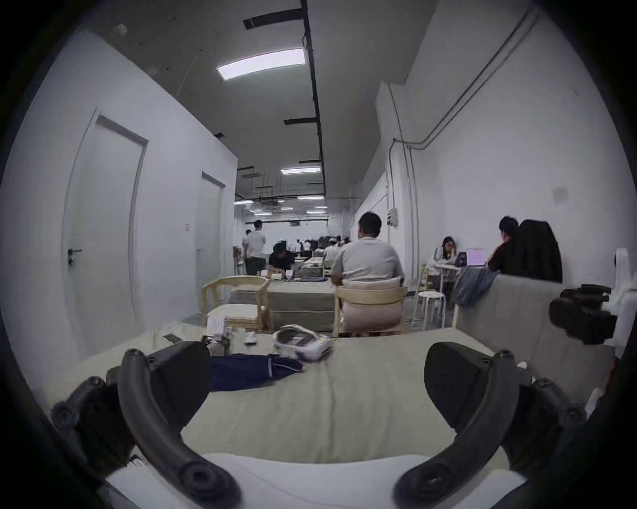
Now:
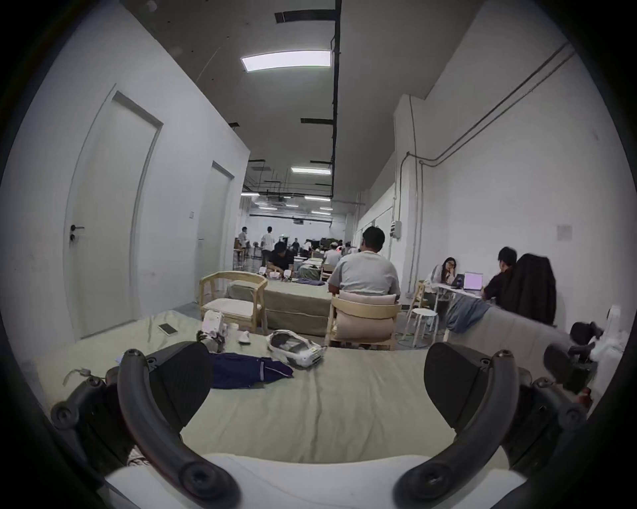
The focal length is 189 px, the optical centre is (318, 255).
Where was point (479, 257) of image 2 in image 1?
[479, 232]
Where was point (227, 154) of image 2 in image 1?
[216, 164]
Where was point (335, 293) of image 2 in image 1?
[339, 284]
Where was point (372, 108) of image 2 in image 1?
[353, 100]
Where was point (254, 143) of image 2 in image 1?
[242, 151]
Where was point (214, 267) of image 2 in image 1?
[214, 276]
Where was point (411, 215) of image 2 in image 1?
[406, 201]
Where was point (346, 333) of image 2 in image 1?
[354, 323]
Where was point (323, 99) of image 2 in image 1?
[303, 98]
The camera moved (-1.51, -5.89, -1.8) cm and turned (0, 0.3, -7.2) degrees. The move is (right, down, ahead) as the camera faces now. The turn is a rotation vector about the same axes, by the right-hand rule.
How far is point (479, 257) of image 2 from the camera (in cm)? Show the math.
Match in image 1: (479, 232)
Lens distortion: too large to triangulate
Estimated depth: about 206.6 cm
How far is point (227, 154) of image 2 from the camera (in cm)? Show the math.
Match in image 1: (216, 164)
Lens distortion: too large to triangulate
Estimated depth: about 288.7 cm
